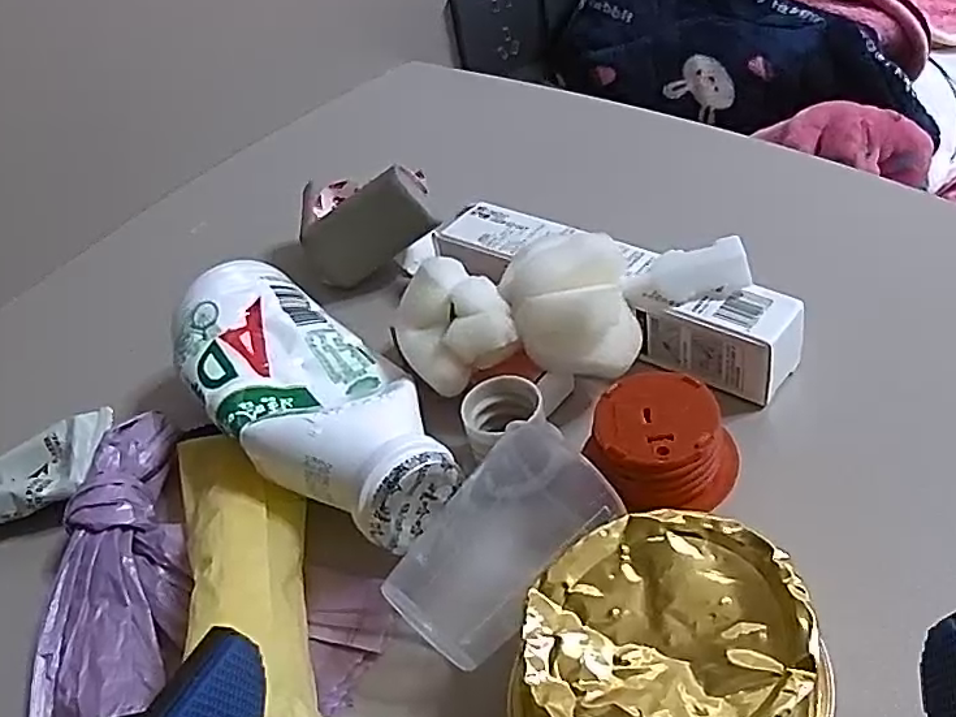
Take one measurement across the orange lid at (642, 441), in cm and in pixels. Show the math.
Real size ≈ 3.9 cm
Endpoints: (589, 441), (732, 441)
Apparent size = 732 - 589 = 143 px
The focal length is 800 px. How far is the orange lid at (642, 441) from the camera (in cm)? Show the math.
Depth = focal length × real size / apparent size = 800 × 3.9 / 143 = 21.8 cm
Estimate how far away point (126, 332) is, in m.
0.332
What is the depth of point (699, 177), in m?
0.365
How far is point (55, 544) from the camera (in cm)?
24.4
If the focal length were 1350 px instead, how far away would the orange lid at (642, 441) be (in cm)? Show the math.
Depth = focal length × real size / apparent size = 1350 × 3.9 / 143 = 36.8 cm
